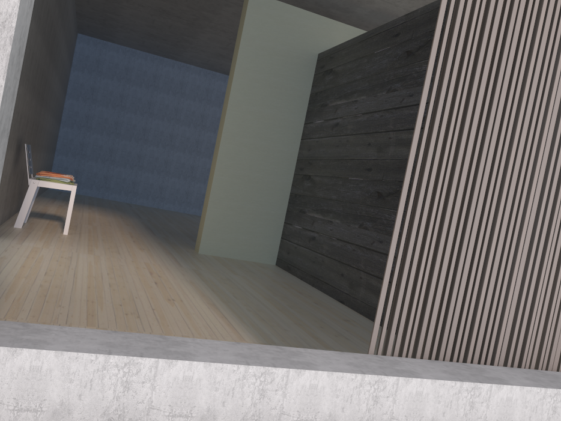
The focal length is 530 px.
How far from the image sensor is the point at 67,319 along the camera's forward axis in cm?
226

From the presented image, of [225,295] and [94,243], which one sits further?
[94,243]

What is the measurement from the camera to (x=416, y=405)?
1503 millimetres

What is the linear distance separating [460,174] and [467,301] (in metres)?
0.43

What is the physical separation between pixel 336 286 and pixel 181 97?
22.8 feet

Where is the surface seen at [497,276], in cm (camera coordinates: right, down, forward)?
(76, 23, 185)

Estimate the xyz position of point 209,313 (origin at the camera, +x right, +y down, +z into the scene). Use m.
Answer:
(-0.38, 0.55, 2.84)

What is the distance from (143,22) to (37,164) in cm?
268

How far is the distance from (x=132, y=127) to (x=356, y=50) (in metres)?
6.29

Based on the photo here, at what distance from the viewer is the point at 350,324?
10.7 ft

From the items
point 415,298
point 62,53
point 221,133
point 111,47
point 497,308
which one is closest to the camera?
point 415,298

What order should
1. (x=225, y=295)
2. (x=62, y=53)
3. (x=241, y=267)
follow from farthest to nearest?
(x=62, y=53), (x=241, y=267), (x=225, y=295)

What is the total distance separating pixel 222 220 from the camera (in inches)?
201

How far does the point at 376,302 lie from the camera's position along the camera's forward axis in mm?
3490

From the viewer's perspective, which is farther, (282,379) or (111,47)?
(111,47)

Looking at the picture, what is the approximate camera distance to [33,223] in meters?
4.86

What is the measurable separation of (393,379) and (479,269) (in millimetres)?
554

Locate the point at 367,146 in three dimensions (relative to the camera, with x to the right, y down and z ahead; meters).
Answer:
(0.66, -0.48, 3.98)

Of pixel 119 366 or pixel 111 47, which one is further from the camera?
pixel 111 47

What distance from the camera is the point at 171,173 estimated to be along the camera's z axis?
10.1 meters

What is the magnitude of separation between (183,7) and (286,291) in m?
4.37

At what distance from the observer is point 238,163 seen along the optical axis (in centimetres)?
512

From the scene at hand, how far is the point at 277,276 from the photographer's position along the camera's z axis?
461 centimetres
